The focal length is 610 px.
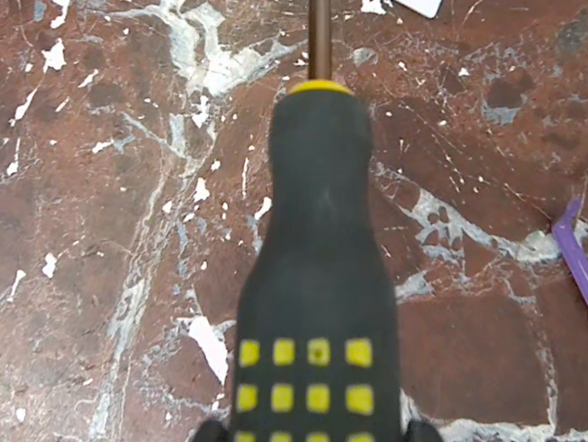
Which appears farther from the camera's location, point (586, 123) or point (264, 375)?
point (586, 123)

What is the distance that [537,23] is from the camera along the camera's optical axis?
0.916ft

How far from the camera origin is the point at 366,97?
0.272 m

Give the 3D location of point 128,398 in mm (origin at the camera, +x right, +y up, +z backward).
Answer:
(-68, -66, -270)

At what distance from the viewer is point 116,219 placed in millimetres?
264

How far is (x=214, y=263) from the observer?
270mm

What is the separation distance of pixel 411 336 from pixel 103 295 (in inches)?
5.27

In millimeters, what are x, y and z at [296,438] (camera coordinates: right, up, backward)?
(0, -22, -74)

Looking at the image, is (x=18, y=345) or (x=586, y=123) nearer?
(x=18, y=345)

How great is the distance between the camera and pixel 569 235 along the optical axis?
11.14 inches

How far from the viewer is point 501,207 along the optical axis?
0.284m

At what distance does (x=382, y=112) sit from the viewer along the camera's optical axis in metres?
0.274

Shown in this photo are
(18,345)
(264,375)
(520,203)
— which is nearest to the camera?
(264,375)

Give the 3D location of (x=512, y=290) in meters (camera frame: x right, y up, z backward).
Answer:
(0.100, -0.028, -0.287)

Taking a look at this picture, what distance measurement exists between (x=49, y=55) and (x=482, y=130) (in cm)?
19.5

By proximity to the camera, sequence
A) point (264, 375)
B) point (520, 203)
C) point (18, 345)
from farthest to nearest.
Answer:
point (520, 203) > point (18, 345) > point (264, 375)

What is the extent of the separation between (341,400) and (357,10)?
0.736 ft

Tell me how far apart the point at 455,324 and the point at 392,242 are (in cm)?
4.5

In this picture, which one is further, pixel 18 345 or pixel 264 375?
pixel 18 345

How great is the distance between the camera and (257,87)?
0.266 metres

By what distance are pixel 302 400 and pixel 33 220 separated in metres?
0.216

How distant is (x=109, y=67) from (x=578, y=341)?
242 millimetres

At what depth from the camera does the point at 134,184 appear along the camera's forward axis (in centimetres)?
26.4
